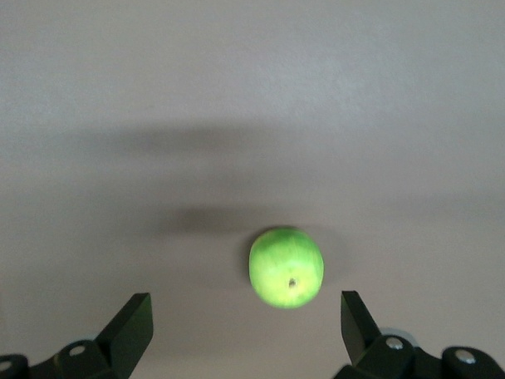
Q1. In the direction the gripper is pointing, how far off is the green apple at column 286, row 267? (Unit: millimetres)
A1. 143 mm

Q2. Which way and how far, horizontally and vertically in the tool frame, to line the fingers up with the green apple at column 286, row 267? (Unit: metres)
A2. right 0.031 m and down 0.041 m

